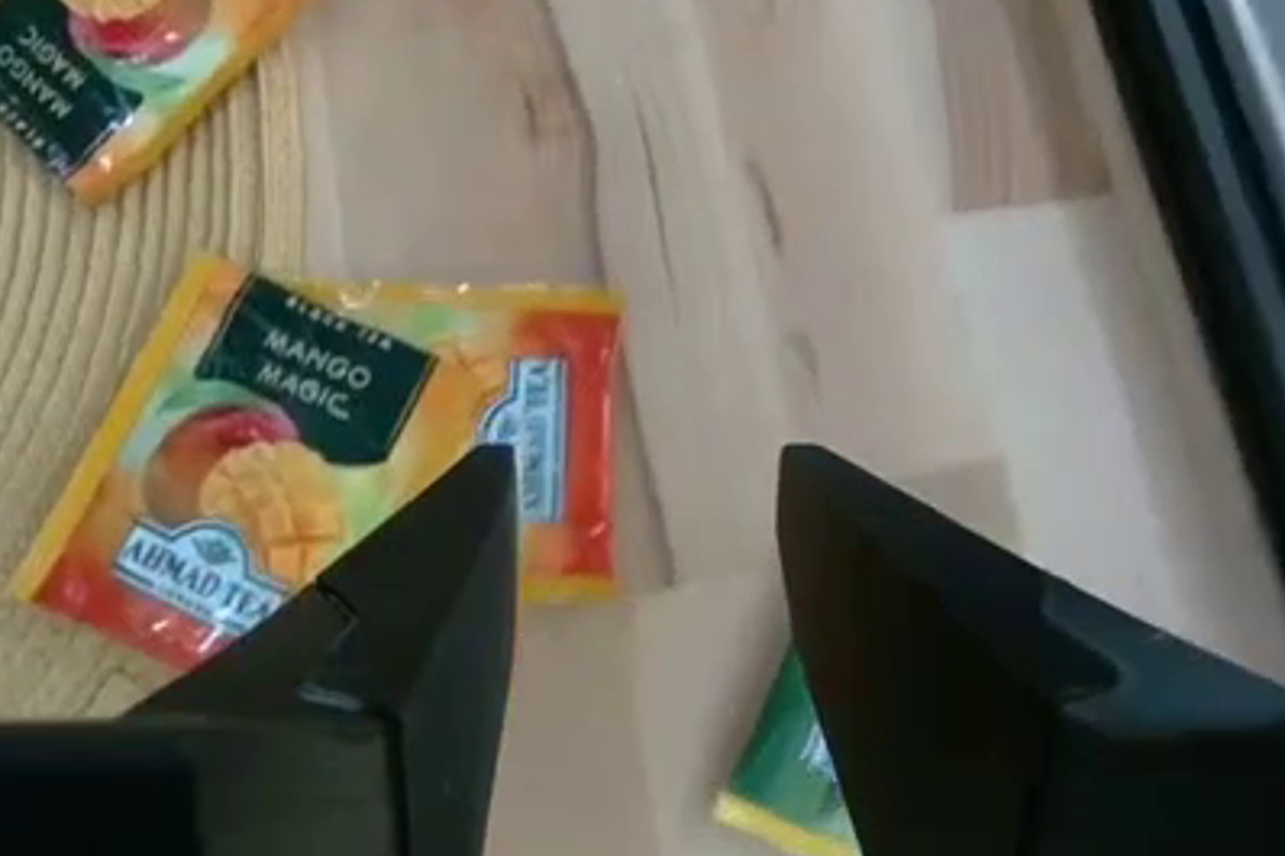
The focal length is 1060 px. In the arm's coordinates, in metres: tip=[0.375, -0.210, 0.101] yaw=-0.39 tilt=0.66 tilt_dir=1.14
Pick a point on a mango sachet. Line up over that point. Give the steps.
Mango sachet: pixel (334, 476)
Going straight down, the gripper lands at: (605, 579)
Offset right in the picture ~ -0.053 m
Offset up in the picture ~ 0.019 m
Picture right, in the arm's axes = (cos(yaw), sin(yaw)) = (cos(-0.39), sin(-0.39)) = (0.925, -0.380)
Picture up, in the arm's axes = (-sin(yaw), cos(yaw)) = (0.380, 0.925)
Move = offset right * picture right + offset up * picture up = -0.053 * (0.925, -0.380) + 0.019 * (0.380, 0.925) = (-0.042, 0.038) m
Target = tip + move = (0.375, -0.210) + (-0.042, 0.038) = (0.333, -0.172) m
Distance to move = sqrt((-0.042)**2 + 0.038**2) = 0.057 m
Already lined up (within 0.02 m)? 0.057 >= 0.02, so no
